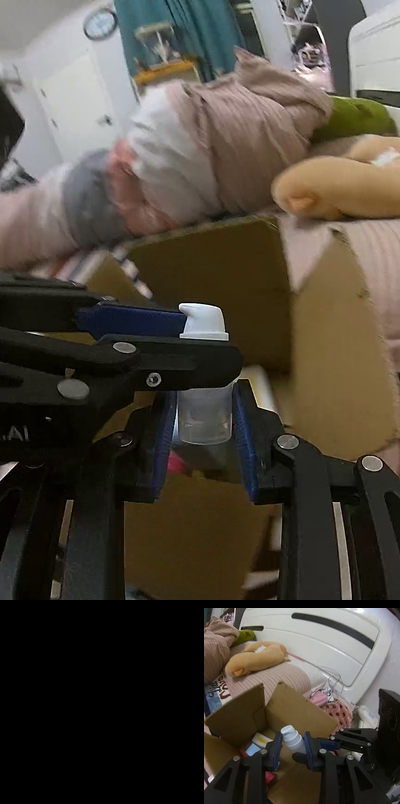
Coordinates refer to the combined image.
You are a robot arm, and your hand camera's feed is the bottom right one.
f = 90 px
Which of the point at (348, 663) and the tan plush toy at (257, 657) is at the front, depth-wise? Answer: The tan plush toy at (257, 657)
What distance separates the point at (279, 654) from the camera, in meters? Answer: 0.401 m
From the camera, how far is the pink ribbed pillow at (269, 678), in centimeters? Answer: 30.7 cm
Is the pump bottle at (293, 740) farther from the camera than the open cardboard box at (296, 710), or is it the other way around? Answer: The open cardboard box
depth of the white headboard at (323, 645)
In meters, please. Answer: 0.429 m
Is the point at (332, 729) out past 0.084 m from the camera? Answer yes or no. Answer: Yes
